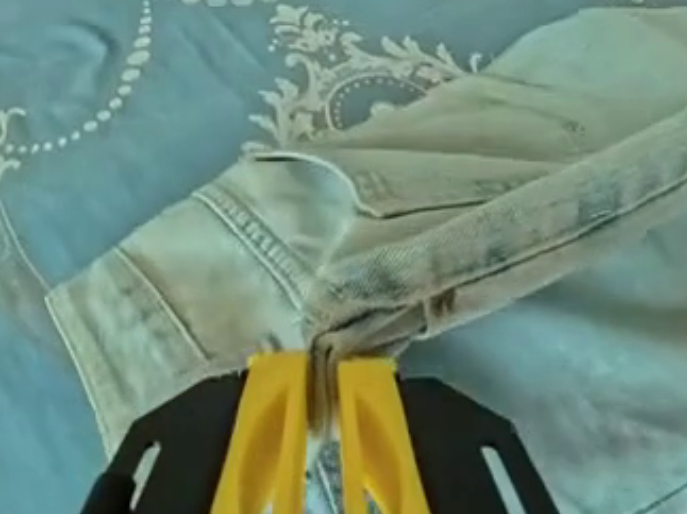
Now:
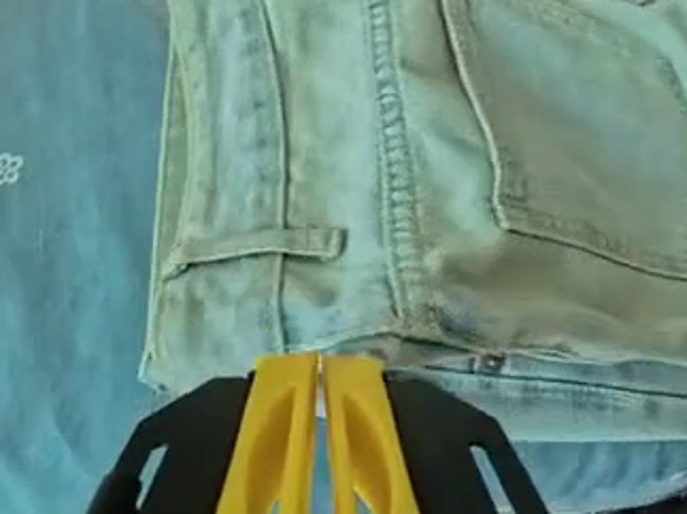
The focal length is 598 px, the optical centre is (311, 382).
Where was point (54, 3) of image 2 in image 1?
out of view
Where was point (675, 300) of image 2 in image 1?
[613, 433]
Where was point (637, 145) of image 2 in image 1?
[534, 302]
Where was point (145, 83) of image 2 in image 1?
[82, 429]
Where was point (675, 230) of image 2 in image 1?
[592, 363]
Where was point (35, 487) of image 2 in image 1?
out of view
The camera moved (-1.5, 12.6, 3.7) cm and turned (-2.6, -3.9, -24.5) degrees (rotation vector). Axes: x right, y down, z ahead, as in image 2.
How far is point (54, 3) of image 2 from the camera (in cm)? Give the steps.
Same point in image 1: out of view, so can't triangulate
Depth ≈ 32.0 cm
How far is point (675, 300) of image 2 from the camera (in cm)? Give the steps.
Same point in image 1: (613, 433)
Lens distortion: too large to triangulate
Depth ≈ 25.9 cm
